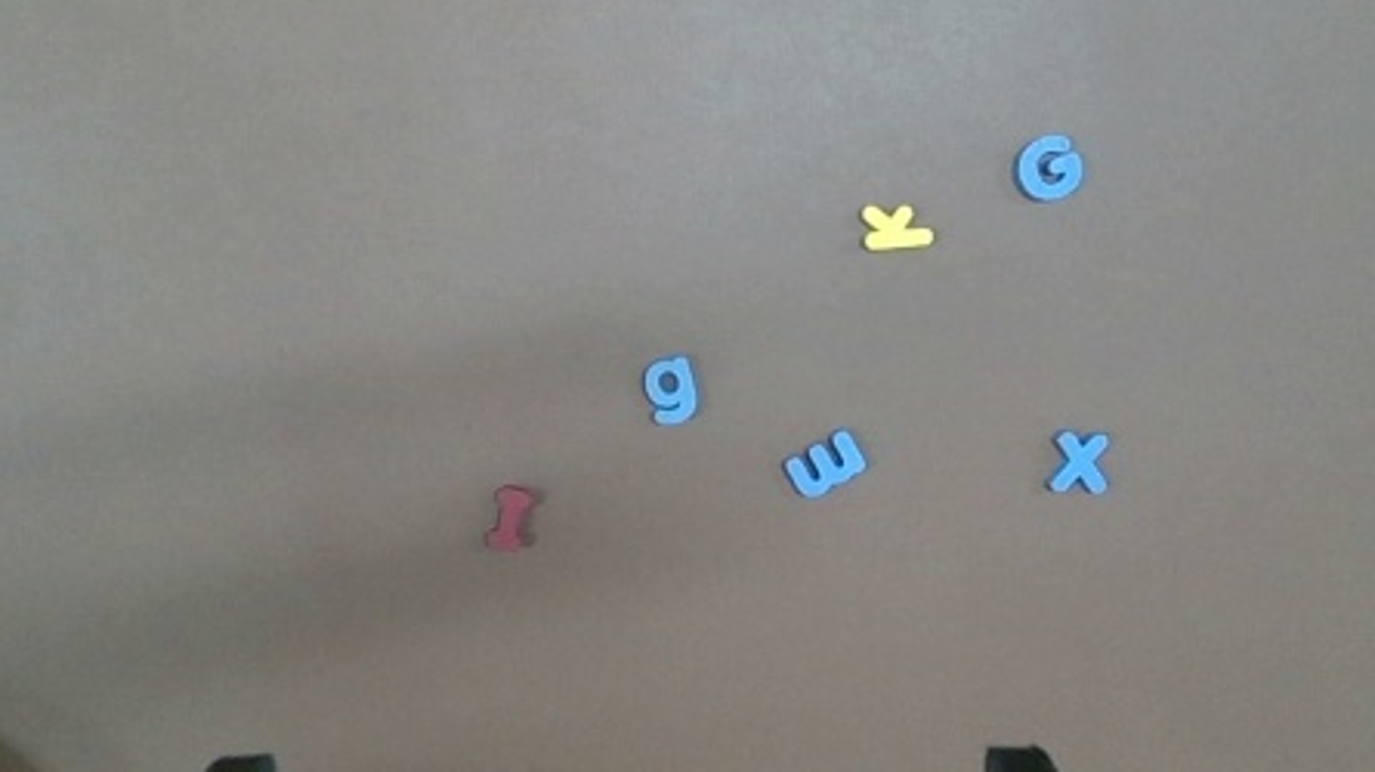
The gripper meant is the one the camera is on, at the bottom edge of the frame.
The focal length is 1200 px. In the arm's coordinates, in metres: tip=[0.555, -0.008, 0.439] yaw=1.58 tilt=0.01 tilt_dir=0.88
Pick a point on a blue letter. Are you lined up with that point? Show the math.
Blue letter: pixel (668, 375)
Going straight down, the gripper lands at: (674, 340)
Error right in the picture ≈ -0.003 m
Error up in the picture ≈ -0.017 m
Picture right, in the arm's axes = (cos(yaw), sin(yaw)) = (cos(1.58), sin(1.58)) = (-0.009, 1.000)
Picture up, in the arm's axes = (-sin(yaw), cos(yaw)) = (-1.000, -0.009)
Move = error right × picture right + error up × picture up = -0.003 × (-0.009, 1.000) + (-0.017) × (-1.000, -0.009) = (0.017, -0.003) m
Goal = tip + move = (0.555, -0.008) + (0.017, -0.003) = (0.572, -0.011) m
Length of the move = √(0.017² + (-0.003)²) = 0.017 m
Lined up (within 0.02 m)? 0.017 < 0.02, so yes
